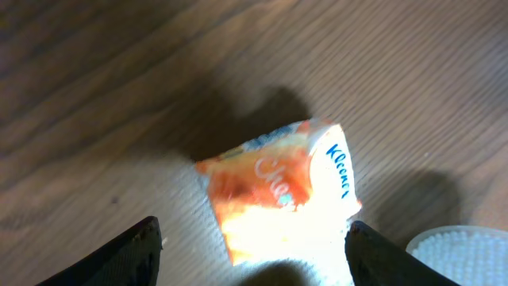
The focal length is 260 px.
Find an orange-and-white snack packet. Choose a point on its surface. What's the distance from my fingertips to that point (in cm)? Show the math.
Where the fingertips would meet: at (253, 234), depth ≈ 9.5 cm
Orange-and-white snack packet: at (281, 179), depth ≈ 11.3 cm
Forward = object depth − fingertip depth = 11.3 − 9.5 = 1.8 cm
Right of the fingertips ≈ 1.2 cm
Down from the fingertips ≈ -1.8 cm
Distance = √(forward² + right² + down²) = √(1.8² + 1.2² + (-1.8)²) = 2.8 cm
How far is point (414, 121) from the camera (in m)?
0.165
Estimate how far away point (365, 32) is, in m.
0.148
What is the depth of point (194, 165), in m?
0.129
